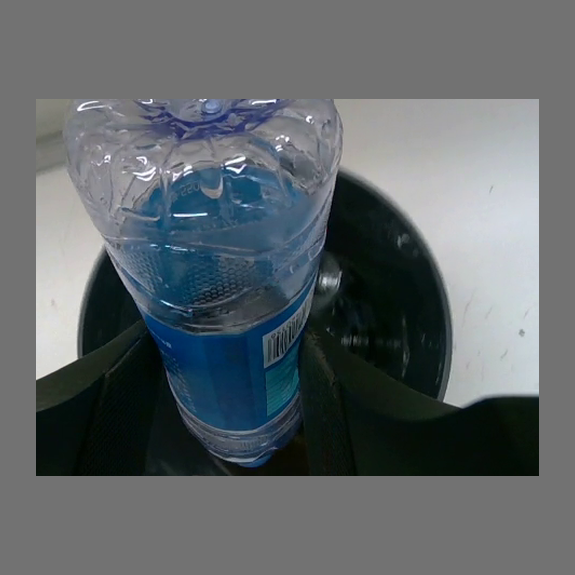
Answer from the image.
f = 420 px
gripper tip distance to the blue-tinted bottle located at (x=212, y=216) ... 67 mm
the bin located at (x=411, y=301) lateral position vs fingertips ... right 91 mm
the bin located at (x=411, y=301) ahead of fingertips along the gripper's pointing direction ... 48 mm
